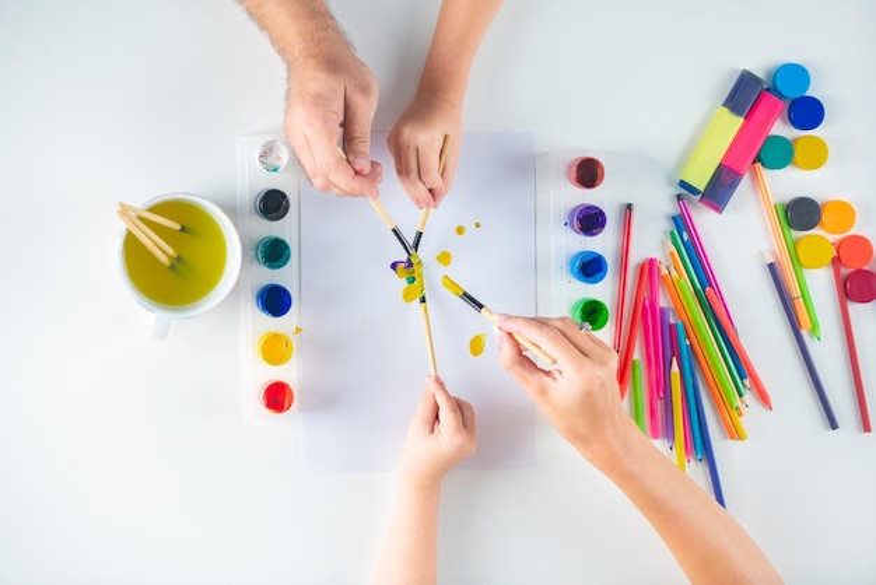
what is distance of the colored pencil located at x=801, y=343 to the camera
Use cm.
The distance between the lens and the colored pencil located at x=801, y=343 is 81.3 cm.
Estimate the camera's range to the red colored pencil located at x=851, y=346. Use cm.
Measured from the camera, the red colored pencil located at x=851, y=346 is 81.6 cm away.
Say the depth of the white ceramic cup located at x=214, y=294. Use cm.
Measured from the camera, the white ceramic cup located at x=214, y=294 is 75.8 cm away.
